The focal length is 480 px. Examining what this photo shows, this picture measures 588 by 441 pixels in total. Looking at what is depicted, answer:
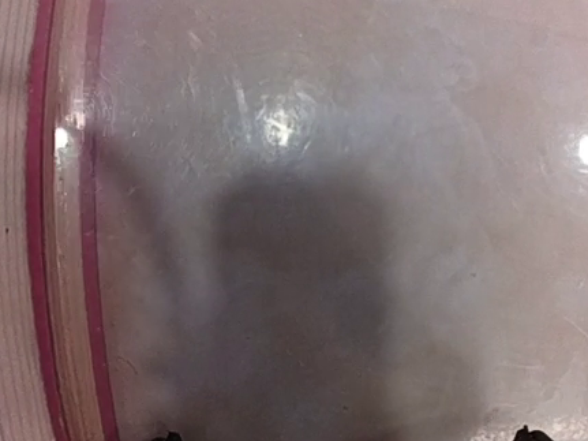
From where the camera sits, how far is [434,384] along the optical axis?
0.101 metres

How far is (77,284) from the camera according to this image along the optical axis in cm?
9.7

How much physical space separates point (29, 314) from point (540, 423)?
11.9 centimetres

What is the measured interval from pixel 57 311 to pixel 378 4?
0.313 feet

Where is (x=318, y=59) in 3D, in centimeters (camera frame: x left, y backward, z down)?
(-0.5, -9.7, -3.4)

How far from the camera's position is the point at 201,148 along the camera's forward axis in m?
0.098

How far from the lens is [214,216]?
0.324 ft

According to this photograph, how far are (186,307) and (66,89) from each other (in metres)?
0.054

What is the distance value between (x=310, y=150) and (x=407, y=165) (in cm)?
2.0

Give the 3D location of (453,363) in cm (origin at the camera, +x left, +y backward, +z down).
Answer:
(-3.5, -10.1, 3.2)

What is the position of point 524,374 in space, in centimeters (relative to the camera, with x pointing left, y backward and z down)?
(-5.4, -10.1, 3.7)

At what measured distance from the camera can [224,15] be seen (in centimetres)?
9.7

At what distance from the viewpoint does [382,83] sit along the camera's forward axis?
0.097 metres

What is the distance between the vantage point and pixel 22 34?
79 mm

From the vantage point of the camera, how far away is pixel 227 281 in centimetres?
9.9

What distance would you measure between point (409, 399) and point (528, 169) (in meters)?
0.058

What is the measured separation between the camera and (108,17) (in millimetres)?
96
